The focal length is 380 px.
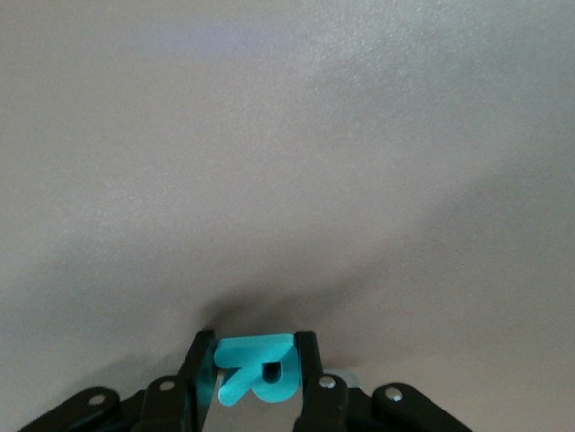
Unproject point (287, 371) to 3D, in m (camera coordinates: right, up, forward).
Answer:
(0.000, -0.060, 0.145)

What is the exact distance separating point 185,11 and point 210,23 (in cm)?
1.0

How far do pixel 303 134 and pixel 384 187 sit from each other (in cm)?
3.8

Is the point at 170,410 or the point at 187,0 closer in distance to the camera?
the point at 170,410

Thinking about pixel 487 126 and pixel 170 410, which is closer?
pixel 170 410

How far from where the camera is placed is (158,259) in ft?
0.504

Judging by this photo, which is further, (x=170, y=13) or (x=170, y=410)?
(x=170, y=13)

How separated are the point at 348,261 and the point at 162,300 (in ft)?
0.256

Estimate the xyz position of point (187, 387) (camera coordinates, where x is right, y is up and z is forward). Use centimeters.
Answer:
(-3.1, -5.4, 11.8)

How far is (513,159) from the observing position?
14.7 centimetres

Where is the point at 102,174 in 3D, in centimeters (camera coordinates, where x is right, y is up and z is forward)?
(-7.4, 1.7, 14.9)

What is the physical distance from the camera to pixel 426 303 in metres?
0.156

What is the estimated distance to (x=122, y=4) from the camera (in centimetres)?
14.1

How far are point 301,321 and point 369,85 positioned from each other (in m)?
0.098

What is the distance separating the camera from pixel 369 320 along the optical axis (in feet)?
0.514

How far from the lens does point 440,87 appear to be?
0.144 m

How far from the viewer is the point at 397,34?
14.2cm

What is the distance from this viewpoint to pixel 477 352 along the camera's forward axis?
0.519 ft

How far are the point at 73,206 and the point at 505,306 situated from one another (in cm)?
18.0

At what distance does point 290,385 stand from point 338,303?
0.037 meters

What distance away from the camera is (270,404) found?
0.531ft
